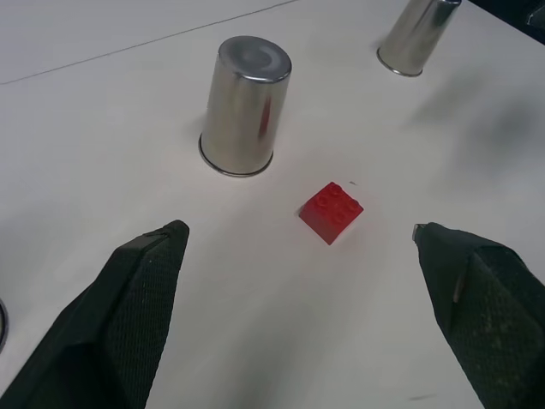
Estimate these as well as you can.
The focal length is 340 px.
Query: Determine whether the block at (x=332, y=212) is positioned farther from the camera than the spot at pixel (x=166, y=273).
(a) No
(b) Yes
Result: (b) Yes
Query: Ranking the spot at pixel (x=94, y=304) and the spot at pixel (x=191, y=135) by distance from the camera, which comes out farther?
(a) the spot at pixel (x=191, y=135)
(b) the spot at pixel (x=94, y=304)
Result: (a) the spot at pixel (x=191, y=135)
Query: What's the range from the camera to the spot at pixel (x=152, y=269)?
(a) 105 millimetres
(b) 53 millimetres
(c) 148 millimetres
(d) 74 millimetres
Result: (d) 74 millimetres
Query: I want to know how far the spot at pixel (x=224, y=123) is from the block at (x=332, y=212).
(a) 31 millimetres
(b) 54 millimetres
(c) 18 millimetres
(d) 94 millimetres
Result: (d) 94 millimetres
